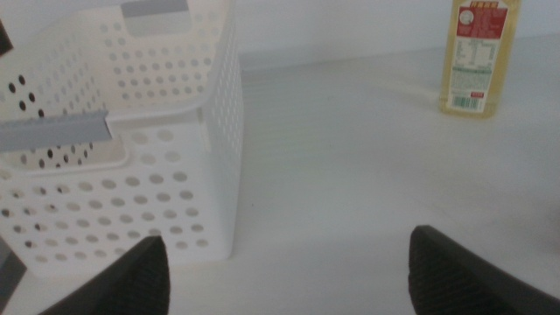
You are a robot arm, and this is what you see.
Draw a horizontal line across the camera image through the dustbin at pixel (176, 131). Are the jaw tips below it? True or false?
True.
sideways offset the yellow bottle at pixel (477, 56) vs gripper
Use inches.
Roughly 7.7 in to the right.
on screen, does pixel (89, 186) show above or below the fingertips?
Pixel (89, 186) appears above the fingertips in the image.
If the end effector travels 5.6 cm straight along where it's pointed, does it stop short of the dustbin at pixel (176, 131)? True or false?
True.
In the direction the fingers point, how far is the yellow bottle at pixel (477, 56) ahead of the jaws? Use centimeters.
30.9 cm in the pointing direction.
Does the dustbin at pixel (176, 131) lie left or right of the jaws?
It's left for the dustbin at pixel (176, 131).
